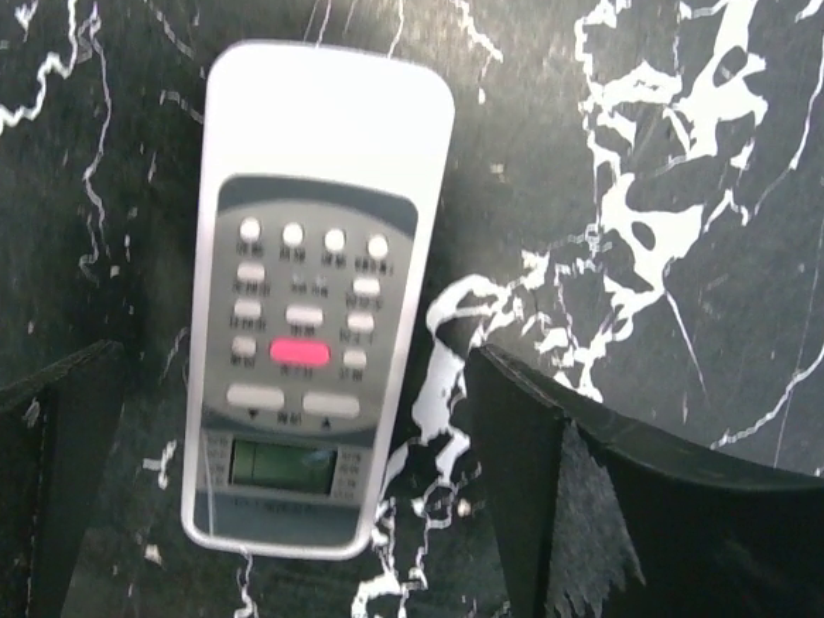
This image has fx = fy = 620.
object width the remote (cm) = 5.3
